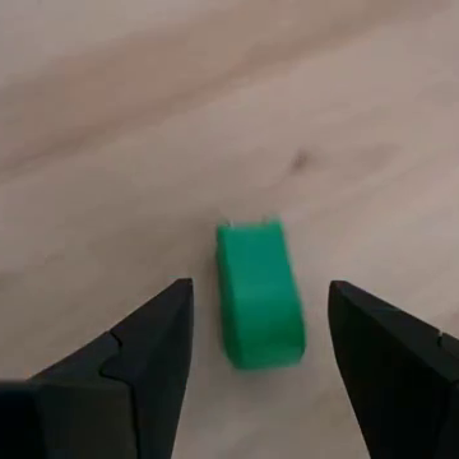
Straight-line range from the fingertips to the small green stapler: 0.7 cm.
